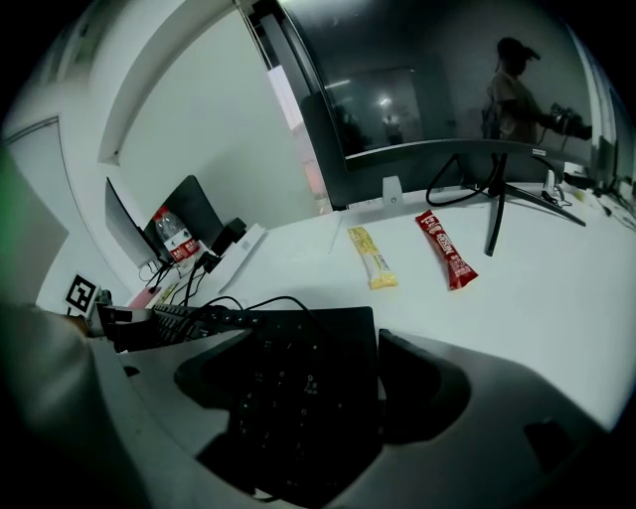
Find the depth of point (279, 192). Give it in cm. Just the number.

54.5

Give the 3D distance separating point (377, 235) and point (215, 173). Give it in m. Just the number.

0.684

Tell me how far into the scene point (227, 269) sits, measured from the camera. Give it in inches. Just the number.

9.1

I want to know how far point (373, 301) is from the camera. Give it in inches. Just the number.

5.1

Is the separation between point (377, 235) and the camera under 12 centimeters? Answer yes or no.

No

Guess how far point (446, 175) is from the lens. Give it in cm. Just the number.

23.3

